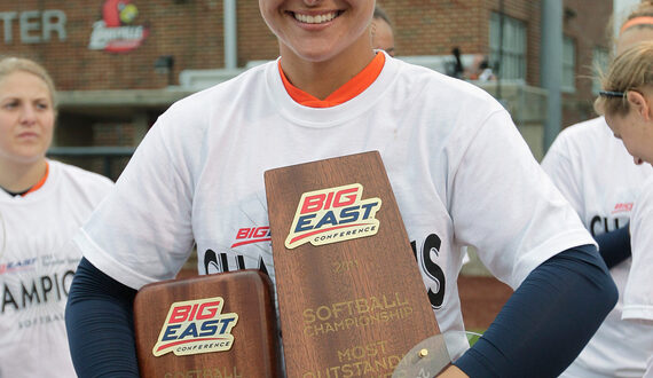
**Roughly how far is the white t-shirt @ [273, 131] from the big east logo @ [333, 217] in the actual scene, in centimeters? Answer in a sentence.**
The white t-shirt @ [273, 131] and the big east logo @ [333, 217] are 15cm apart.

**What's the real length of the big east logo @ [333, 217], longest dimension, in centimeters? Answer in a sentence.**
End to end, the big east logo @ [333, 217] spans about 11cm.

